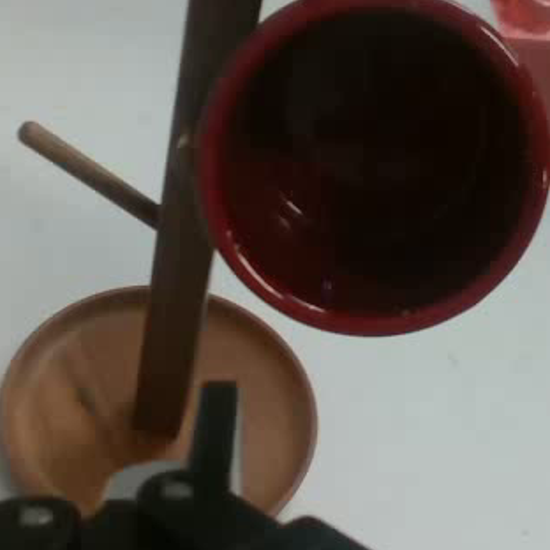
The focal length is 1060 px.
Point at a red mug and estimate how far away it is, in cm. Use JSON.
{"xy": [372, 152], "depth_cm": 37.5}
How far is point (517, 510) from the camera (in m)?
0.511
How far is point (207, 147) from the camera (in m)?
0.293
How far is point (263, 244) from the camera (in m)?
0.335
